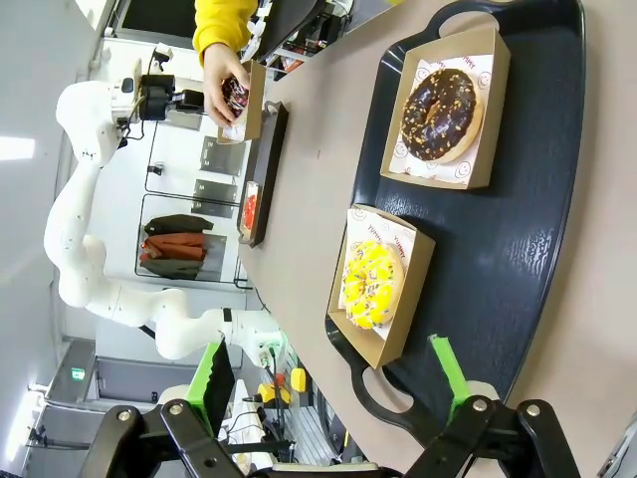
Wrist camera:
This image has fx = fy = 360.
true distance the surface at (484, 25) to the surface at (164, 191)	4.22 m
depth at the surface at (413, 345)	0.34 m
the surface at (205, 284) / the surface at (319, 29) distance	3.21 m
the surface at (164, 191) or the surface at (217, 388) farther away	The surface at (164, 191)
viewer distance to the surface at (10, 289)	2.34 m
lens-to-surface at (484, 25) distance	0.28 m
depth to the surface at (205, 284)	4.38 m
